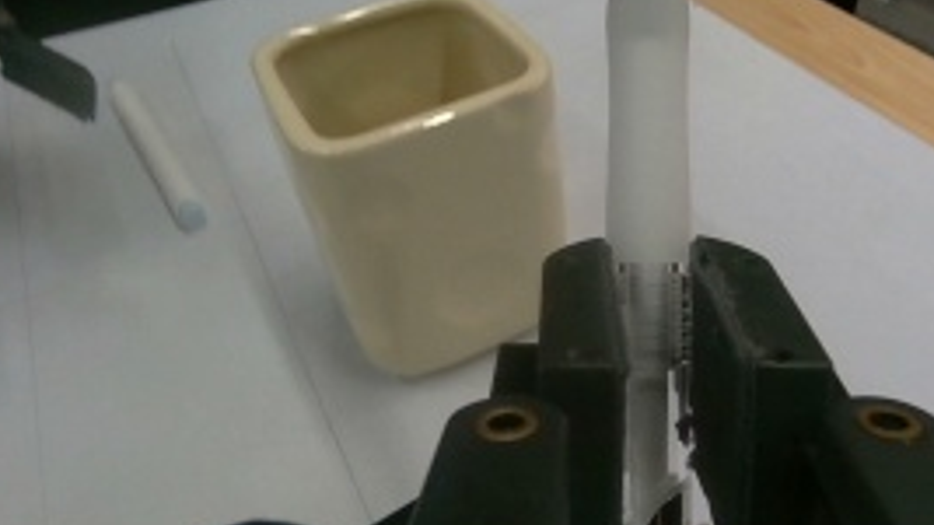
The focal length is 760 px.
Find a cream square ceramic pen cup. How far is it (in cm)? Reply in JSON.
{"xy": [407, 85], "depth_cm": 28.1}
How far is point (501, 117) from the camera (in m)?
0.22
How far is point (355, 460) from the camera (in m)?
0.26
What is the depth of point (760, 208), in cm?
33.8
